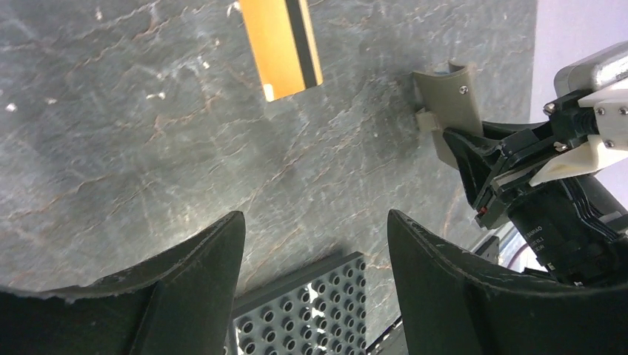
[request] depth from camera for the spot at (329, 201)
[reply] Approximately 271 mm.
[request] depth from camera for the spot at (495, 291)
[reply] Approximately 61 mm.
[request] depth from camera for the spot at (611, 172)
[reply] Approximately 567 mm.
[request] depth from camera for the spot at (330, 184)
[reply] Approximately 268 mm.
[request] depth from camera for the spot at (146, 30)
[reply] Approximately 162 mm.
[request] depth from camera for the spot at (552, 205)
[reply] Approximately 201 mm.
